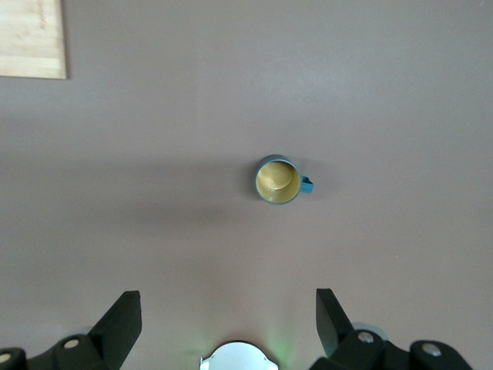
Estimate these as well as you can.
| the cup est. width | 97 mm |
